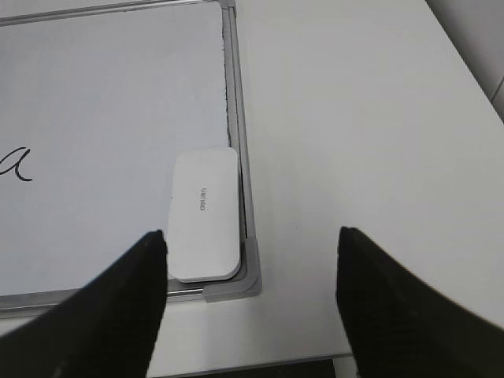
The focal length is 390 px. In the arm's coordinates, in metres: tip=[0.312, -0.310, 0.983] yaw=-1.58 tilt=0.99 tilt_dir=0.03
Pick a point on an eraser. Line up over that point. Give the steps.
Eraser: at (205, 213)
Where the gripper would land: (262, 353)
Gap right in the picture ~ -0.044 m
Gap up in the picture ~ 0.105 m
Picture right, in the arm's axes = (cos(yaw), sin(yaw)) = (cos(-1.58), sin(-1.58)) = (-0.009, -1.000)
Picture up, in the arm's axes = (-sin(yaw), cos(yaw)) = (1.000, -0.009)
Move = gap right * picture right + gap up * picture up = -0.044 * (-0.009, -1.000) + 0.105 * (1.000, -0.009) = (0.105, 0.043) m
Goal = tip + move = (0.312, -0.310) + (0.105, 0.043) = (0.417, -0.267) m
Distance to move = sqrt(0.105**2 + 0.043**2) = 0.113 m
Lined up before the move (within 0.02 m)? 0.113 >= 0.02, so no
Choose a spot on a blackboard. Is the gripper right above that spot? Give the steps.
Blackboard: at (119, 101)
Where the gripper would land: (262, 353)
Gap right in the picture ~ -0.163 m
Gap up in the picture ~ 0.282 m
Picture right, in the arm's axes = (cos(yaw), sin(yaw)) = (cos(-1.58), sin(-1.58)) = (-0.009, -1.000)
Picture up, in the arm's axes = (-sin(yaw), cos(yaw)) = (1.000, -0.009)
Move = gap right * picture right + gap up * picture up = -0.163 * (-0.009, -1.000) + 0.282 * (1.000, -0.009) = (0.283, 0.160) m
Goal = tip + move = (0.312, -0.310) + (0.283, 0.160) = (0.595, -0.150) m
Distance to move = sqrt(0.283**2 + 0.160**2) = 0.325 m
Lined up (within 0.02 m)? 0.325 >= 0.02, so no
